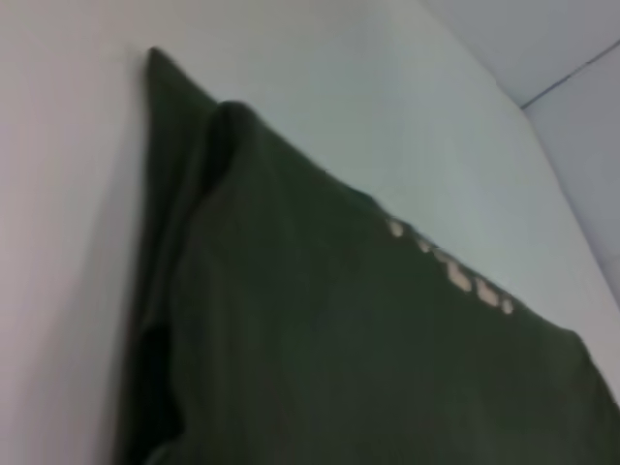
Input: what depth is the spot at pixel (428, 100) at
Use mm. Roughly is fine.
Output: approx. 747 mm
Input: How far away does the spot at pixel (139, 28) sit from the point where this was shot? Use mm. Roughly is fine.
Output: approx. 348 mm
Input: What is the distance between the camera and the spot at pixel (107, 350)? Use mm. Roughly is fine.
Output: approx. 220 mm
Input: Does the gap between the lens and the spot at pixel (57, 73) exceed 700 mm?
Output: no
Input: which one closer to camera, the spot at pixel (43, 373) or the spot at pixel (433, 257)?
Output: the spot at pixel (43, 373)
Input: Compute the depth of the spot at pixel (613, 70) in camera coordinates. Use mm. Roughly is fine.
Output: approx. 1138 mm
